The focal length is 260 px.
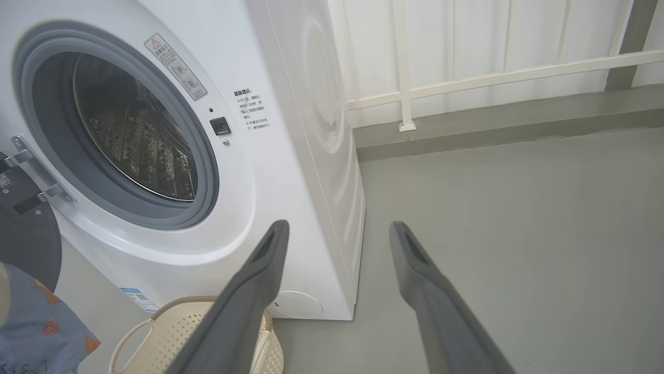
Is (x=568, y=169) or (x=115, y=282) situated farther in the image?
(x=568, y=169)

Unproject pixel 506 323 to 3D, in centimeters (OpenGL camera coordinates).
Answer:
(35.2, -23.5, -49.2)

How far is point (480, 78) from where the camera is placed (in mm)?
1055

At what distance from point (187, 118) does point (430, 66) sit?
1079 mm

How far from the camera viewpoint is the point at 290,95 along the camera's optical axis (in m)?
0.327

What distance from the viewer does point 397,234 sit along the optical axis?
0.326 feet

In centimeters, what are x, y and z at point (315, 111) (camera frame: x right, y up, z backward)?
(-2.5, 15.7, -42.0)

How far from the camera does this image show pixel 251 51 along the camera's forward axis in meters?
0.267

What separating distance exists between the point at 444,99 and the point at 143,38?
121.5 centimetres

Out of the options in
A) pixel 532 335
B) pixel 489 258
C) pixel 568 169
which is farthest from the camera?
pixel 568 169

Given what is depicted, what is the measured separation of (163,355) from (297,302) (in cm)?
32.1

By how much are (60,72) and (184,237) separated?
1.086 feet

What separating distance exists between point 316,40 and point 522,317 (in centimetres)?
66.2

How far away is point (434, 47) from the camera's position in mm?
1032

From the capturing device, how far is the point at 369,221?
0.854 meters

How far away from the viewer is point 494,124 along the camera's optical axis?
1033mm

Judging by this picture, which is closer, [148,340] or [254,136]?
[254,136]

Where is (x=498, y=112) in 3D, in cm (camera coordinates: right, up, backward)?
(76.1, 42.3, -112.0)

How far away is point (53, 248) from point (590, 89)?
1885 mm

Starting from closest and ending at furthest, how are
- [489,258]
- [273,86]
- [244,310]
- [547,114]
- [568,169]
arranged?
[244,310], [273,86], [489,258], [568,169], [547,114]

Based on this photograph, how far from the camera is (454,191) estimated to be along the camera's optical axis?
87.5 centimetres

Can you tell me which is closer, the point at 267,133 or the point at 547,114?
the point at 267,133

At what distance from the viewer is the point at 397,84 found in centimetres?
114.2
